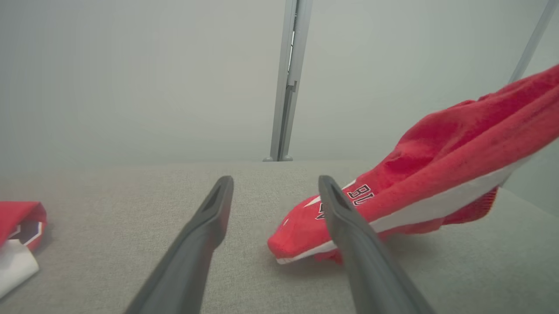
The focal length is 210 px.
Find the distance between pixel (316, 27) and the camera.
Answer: 59.4 cm
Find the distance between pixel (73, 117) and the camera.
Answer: 51.5 cm
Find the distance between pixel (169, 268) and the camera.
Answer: 6.0 cm
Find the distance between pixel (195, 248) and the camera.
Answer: 6.8 cm
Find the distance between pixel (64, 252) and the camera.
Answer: 19.6 cm
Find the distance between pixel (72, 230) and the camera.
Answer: 22.1 cm
